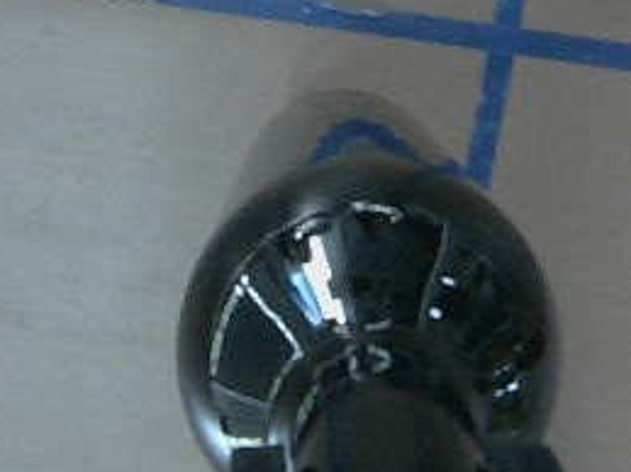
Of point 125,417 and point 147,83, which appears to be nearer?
point 147,83

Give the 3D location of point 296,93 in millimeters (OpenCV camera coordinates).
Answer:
(-7, -50, 395)

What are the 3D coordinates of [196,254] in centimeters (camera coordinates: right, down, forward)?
(-4.3, 0.6, 41.1)

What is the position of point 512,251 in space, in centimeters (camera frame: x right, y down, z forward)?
(3.7, 0.3, 21.2)

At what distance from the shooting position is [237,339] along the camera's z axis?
0.201 meters

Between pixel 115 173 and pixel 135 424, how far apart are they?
9.5 cm

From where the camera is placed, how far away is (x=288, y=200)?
0.211m

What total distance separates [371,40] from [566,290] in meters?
0.117

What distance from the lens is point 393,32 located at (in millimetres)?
390

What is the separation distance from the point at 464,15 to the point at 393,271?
210mm

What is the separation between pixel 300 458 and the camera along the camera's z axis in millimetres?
162

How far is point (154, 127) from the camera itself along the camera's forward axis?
1.304ft

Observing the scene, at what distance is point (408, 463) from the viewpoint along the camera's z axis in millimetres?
147

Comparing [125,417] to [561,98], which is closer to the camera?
[561,98]

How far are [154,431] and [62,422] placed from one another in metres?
0.034

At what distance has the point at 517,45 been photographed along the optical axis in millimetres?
392

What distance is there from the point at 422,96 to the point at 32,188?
143 millimetres

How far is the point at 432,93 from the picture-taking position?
39.6 centimetres

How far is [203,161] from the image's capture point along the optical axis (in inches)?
15.80

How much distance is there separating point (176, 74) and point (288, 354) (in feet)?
0.712
